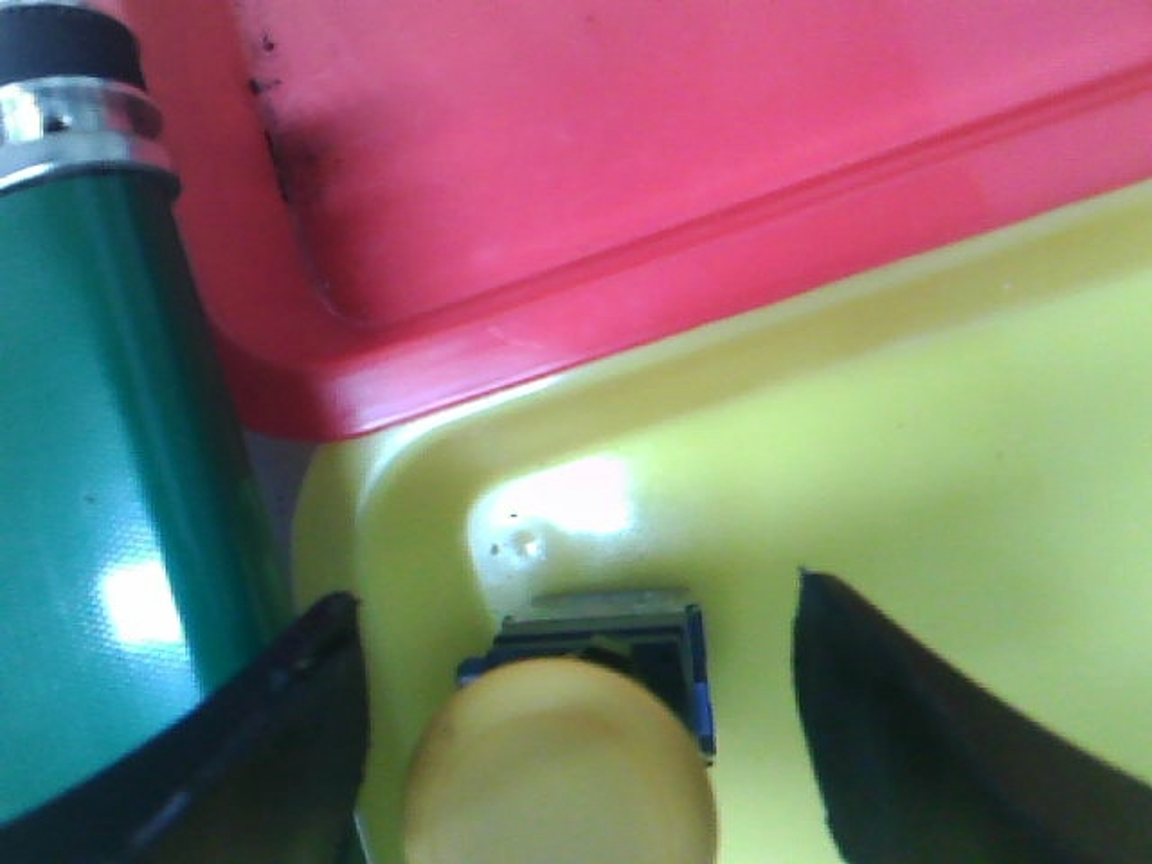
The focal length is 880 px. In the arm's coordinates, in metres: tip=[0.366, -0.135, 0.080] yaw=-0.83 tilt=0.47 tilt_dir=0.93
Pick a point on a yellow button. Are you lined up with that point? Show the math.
Yellow button: pixel (553, 764)
Spot straight below the gripper: (593, 654)
Offset right in the image ≈ -0.004 m
Offset up in the image ≈ -0.010 m
Image right, in the arm's axes = (cos(yaw), sin(yaw)) = (cos(-0.83), sin(-0.83)) = (0.675, -0.738)
Image up, in the arm's axes = (-sin(yaw), cos(yaw)) = (0.738, 0.675)
Move = offset right · image right + offset up · image up = -0.004 · (0.675, -0.738) + (-0.010) · (0.738, 0.675) = (-0.010, -0.004) m
Goal = tip + move = (0.366, -0.135) + (-0.010, -0.004) = (0.356, -0.139) m
Length of the move = √((-0.010)² + (-0.004)²) = 0.011 m
Lined up (within 0.02 m)? 0.011 < 0.02, so yes
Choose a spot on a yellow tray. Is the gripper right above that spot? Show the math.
Yellow tray: pixel (926, 431)
Spot straight below the gripper: (593, 654)
Offset right in the image ≈ 0.060 m
Offset up in the image ≈ 0.032 m
Image right, in the arm's axes = (cos(yaw), sin(yaw)) = (cos(-0.83), sin(-0.83)) = (0.675, -0.738)
Image up, in the arm's axes = (-sin(yaw), cos(yaw)) = (0.738, 0.675)
Move = offset right · image right + offset up · image up = 0.060 · (0.675, -0.738) + 0.032 · (0.738, 0.675) = (0.064, -0.023) m
Goal = tip + move = (0.366, -0.135) + (0.064, -0.023) = (0.430, -0.158) m
Length of the move = √(0.064² + (-0.023)²) = 0.068 m
Lined up (within 0.02 m)? 0.068 ≥ 0.02, so no
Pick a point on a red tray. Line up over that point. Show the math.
Red tray: pixel (530, 188)
Spot straight below the gripper: (593, 654)
Offset right in the image ≈ -0.016 m
Offset up in the image ≈ 0.085 m
Image right, in the arm's axes = (cos(yaw), sin(yaw)) = (cos(-0.83), sin(-0.83)) = (0.675, -0.738)
Image up, in the arm's axes = (-sin(yaw), cos(yaw)) = (0.738, 0.675)
Move = offset right · image right + offset up · image up = -0.016 · (0.675, -0.738) + 0.085 · (0.738, 0.675) = (0.052, 0.069) m
Goal = tip + move = (0.366, -0.135) + (0.052, 0.069) = (0.418, -0.066) m
Length of the move = √(0.052² + 0.069²) = 0.086 m
Lined up to begin with (within 0.02 m)? 0.086 ≥ 0.02, so no
